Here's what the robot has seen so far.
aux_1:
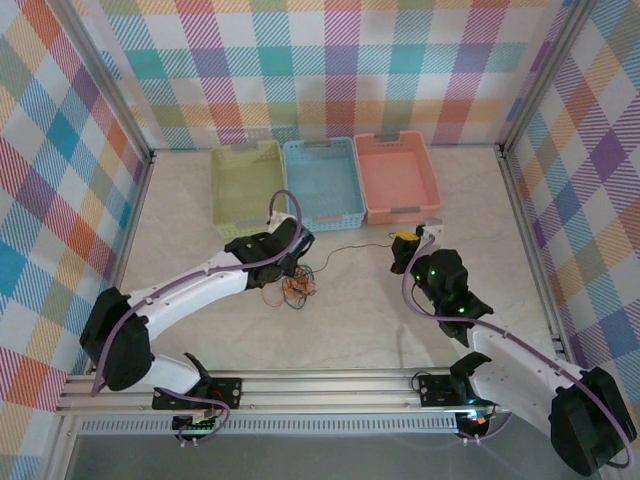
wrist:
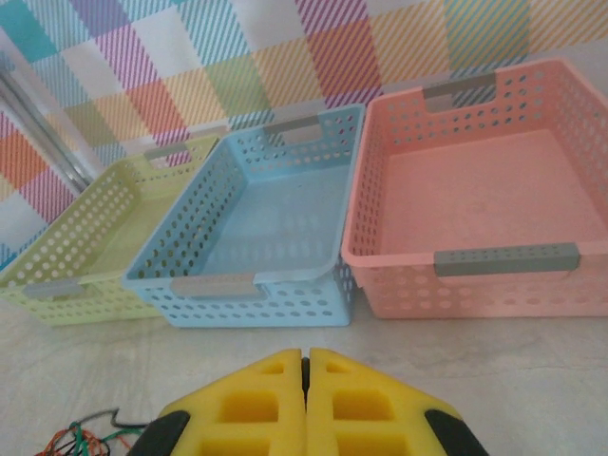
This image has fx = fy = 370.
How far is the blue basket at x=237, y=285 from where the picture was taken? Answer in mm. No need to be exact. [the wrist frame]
290 mm.
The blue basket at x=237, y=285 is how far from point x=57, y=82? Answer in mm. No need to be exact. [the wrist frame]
643 mm.
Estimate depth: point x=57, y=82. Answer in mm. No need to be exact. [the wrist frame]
683 mm.
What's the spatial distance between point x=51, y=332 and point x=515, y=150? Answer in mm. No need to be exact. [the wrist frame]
601 mm.
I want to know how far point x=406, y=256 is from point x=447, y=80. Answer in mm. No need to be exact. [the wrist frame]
338 mm.
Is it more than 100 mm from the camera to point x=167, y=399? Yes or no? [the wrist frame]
Yes.
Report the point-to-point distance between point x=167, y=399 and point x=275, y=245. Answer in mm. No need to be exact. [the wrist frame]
194 mm.
